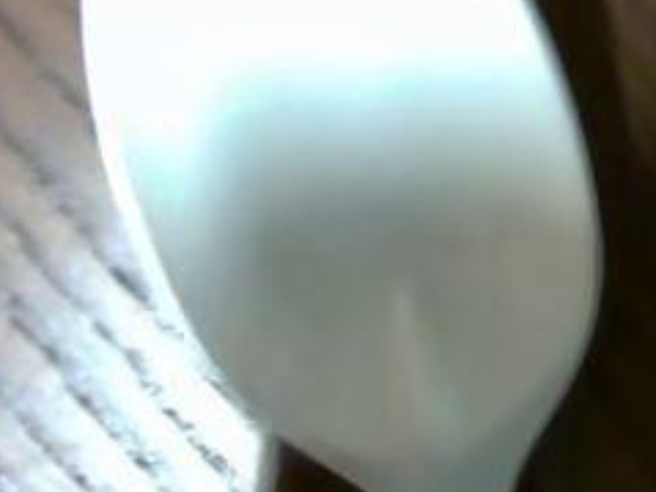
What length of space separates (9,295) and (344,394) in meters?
0.03

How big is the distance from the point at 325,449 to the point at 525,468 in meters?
0.02

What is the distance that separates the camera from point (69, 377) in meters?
0.10

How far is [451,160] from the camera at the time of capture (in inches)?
2.98

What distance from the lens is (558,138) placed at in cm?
7.3

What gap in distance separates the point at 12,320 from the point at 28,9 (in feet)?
0.10

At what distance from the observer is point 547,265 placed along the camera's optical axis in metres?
0.08

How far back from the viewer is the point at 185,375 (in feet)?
0.31

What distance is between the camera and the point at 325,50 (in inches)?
2.92

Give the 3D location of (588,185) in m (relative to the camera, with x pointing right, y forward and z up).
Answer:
(0.022, 0.074, 0.005)

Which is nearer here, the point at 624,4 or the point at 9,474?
the point at 624,4

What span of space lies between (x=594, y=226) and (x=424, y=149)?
0.02m

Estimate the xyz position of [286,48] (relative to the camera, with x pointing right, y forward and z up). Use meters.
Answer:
(-0.003, 0.075, 0.016)

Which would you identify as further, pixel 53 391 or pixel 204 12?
pixel 53 391

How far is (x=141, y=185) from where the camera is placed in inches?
3.20

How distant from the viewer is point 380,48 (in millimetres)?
73

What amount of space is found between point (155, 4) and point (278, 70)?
1.1cm

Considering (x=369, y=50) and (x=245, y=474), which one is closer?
(x=369, y=50)

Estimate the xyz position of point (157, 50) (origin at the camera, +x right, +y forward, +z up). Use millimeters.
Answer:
(-13, 77, 16)

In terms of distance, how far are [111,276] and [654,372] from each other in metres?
0.05

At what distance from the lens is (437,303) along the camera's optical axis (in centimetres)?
8.0
